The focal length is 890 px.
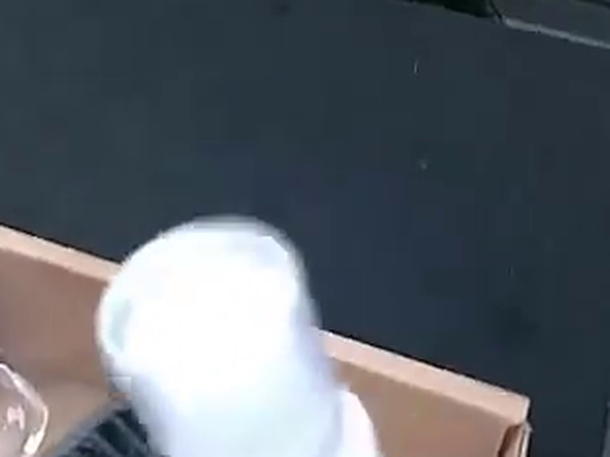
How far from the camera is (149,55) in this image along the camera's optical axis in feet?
1.07

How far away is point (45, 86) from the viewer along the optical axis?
31.5cm

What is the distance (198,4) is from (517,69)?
0.12m

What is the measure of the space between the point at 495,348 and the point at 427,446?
5.9 cm

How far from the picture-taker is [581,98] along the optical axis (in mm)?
308

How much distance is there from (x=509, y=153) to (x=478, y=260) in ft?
0.15

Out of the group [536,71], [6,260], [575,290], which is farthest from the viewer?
[536,71]

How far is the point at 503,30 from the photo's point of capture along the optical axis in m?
0.33

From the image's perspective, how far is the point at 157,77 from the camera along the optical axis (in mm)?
318

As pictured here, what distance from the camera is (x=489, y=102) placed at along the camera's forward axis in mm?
308

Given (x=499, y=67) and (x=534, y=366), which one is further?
(x=499, y=67)

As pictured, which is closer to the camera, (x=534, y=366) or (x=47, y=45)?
(x=534, y=366)

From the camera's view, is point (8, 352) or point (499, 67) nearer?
point (8, 352)

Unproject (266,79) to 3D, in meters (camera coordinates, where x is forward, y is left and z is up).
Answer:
(0.318, 0.014, 0.053)

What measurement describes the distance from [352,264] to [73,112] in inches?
4.51

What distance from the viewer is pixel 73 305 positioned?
0.692ft

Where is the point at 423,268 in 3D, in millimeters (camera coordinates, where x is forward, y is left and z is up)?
(263, -35, -12)

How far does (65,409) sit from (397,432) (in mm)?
90

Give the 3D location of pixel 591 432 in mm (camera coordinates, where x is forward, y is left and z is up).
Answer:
(228, -74, -53)

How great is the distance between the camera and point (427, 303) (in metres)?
0.26

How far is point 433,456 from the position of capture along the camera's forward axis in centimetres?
19.5

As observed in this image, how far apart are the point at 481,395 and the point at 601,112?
0.16 meters

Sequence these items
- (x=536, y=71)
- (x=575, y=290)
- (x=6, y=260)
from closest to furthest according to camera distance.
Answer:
(x=6, y=260), (x=575, y=290), (x=536, y=71)
